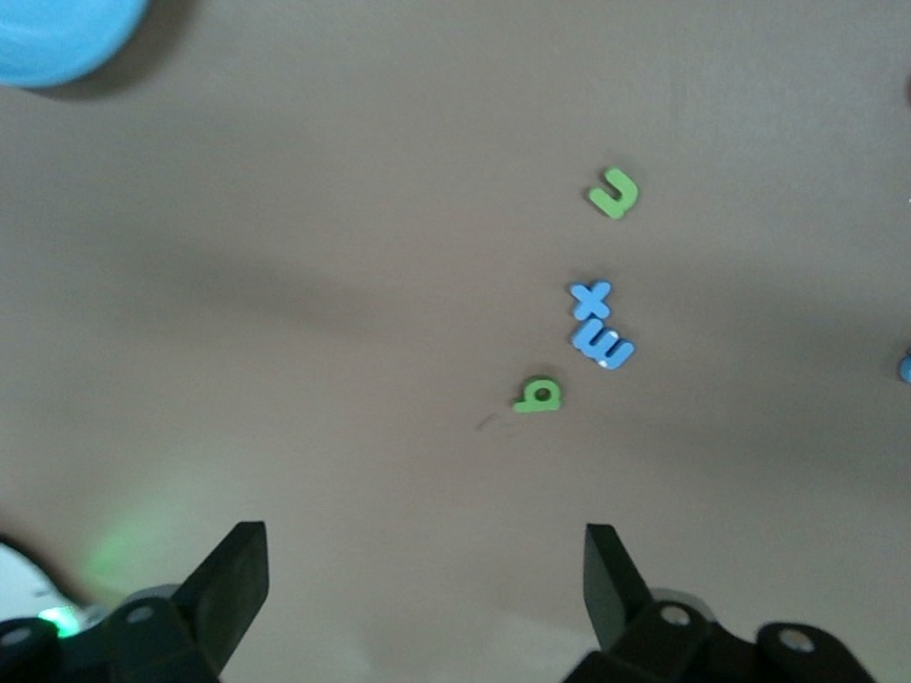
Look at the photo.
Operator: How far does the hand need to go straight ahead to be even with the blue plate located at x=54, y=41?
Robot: 17 centimeters
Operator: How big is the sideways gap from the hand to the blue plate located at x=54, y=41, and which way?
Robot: left by 22 centimeters
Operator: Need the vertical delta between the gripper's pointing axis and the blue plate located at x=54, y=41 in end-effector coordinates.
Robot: up by 22 centimeters
